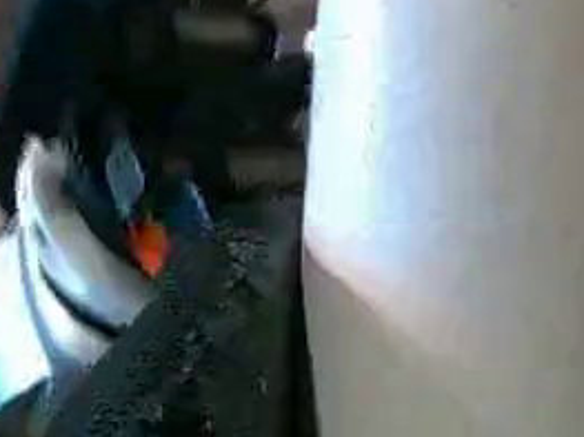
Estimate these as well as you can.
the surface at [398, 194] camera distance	8.2 centimetres
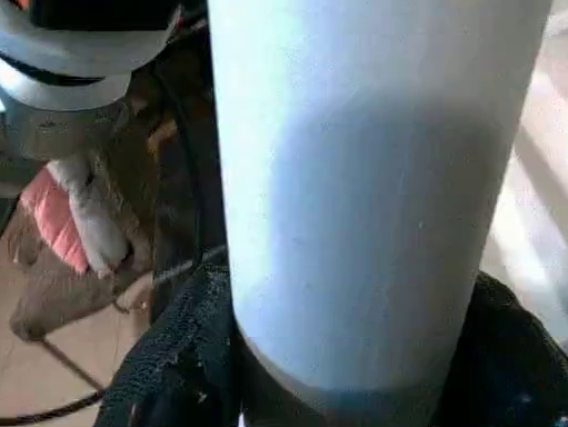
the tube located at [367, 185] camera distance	5.3 centimetres
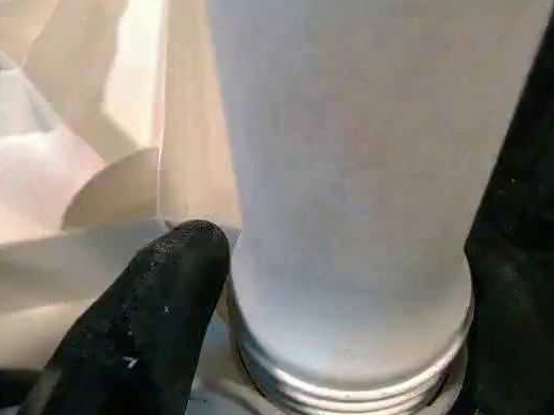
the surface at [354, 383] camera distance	8.0 centimetres
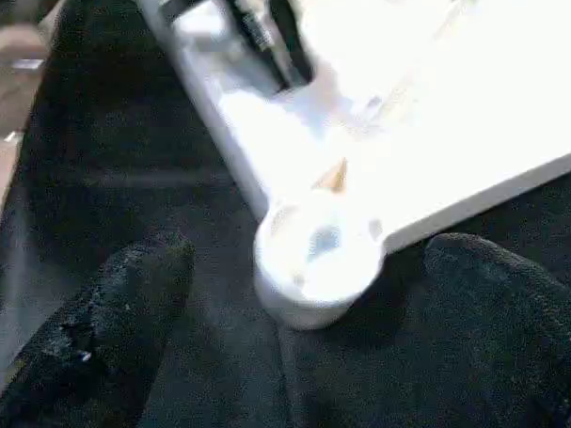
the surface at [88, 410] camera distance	6.0 centimetres
